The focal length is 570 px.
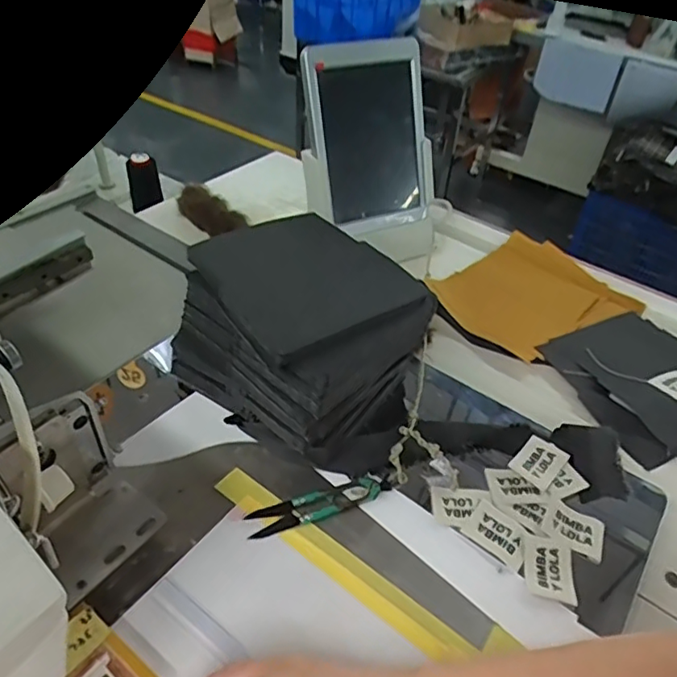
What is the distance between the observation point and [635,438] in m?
0.537

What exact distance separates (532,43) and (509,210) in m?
0.837

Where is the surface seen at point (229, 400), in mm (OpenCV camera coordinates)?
(-95, 54, 494)

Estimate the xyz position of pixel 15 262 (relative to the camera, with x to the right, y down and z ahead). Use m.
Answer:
(-0.308, -0.073, 0.544)

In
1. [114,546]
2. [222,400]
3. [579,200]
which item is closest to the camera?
[114,546]

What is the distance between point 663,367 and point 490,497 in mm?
285

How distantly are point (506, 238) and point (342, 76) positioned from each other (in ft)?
0.979

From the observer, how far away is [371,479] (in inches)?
17.98

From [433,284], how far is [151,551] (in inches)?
15.80

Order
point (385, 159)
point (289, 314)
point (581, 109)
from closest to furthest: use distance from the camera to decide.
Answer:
1. point (289, 314)
2. point (385, 159)
3. point (581, 109)

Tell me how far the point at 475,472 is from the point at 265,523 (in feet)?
0.583

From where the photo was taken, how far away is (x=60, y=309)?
0.581m

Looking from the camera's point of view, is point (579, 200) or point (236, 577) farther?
point (579, 200)

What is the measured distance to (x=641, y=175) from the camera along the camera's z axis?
190.5cm

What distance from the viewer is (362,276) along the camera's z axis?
0.469 meters

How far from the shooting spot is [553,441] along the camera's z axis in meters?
0.498

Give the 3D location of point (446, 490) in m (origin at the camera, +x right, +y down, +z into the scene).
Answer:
(0.086, 0.122, 0.458)

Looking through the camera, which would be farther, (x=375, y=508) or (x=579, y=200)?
(x=579, y=200)

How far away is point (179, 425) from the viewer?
48.4 cm

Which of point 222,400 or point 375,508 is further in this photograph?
point 222,400

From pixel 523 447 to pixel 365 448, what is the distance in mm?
139

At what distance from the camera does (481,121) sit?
228.1cm

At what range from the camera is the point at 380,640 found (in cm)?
37.4
